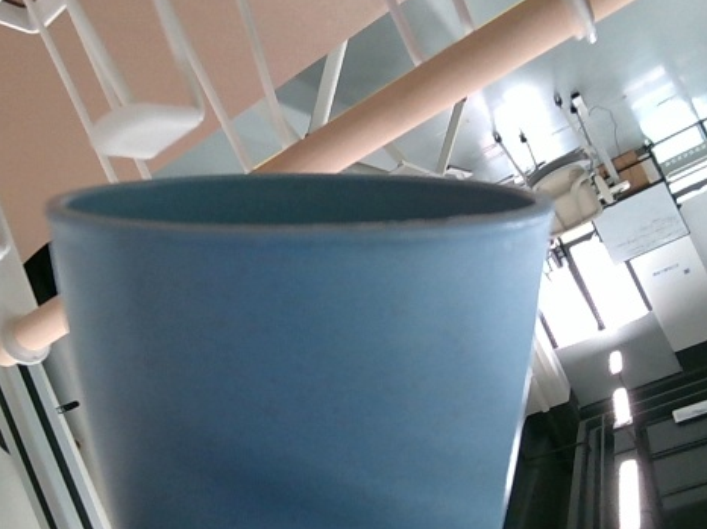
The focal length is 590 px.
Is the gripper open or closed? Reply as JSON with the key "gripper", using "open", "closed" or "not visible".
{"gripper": "not visible"}
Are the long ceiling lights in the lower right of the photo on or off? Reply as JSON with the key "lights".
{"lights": "on"}
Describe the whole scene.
A blue cup fills much of the foreground, with a peach-coloured bar and white wire-like rods behind it. The room appears tilted, with a pale shiny floor, a chair and bright windows on the right. Long lights glow against a dark ceiling in the lower right.
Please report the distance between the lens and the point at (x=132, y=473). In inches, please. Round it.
3 inches
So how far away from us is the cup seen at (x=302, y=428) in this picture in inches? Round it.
3 inches
